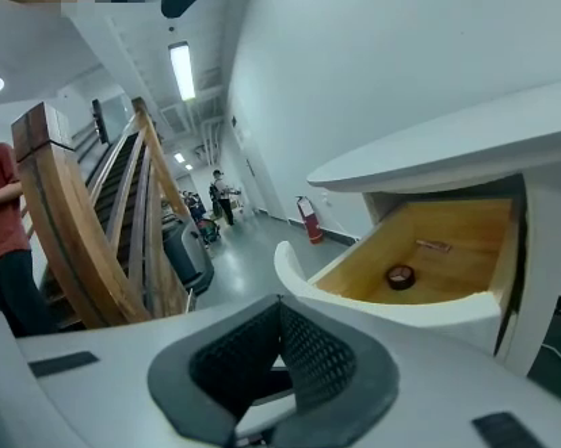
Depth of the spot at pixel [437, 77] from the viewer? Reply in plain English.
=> Measured from the camera, the spot at pixel [437, 77] is 0.46m away.
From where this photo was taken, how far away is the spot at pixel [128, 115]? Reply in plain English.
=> In camera coordinates, the spot at pixel [128, 115] has a depth of 4.44m.
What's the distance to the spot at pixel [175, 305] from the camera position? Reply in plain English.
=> Looking through the camera, the spot at pixel [175, 305] is about 1.25m away.
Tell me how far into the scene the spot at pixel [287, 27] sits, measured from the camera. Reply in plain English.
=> The camera is separated from the spot at pixel [287, 27] by 0.90m.
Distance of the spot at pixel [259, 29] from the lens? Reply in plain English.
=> Measured from the camera, the spot at pixel [259, 29] is 1.13m away.
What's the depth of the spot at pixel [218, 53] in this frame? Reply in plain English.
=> From where the picture was taken, the spot at pixel [218, 53] is about 2.05m away.
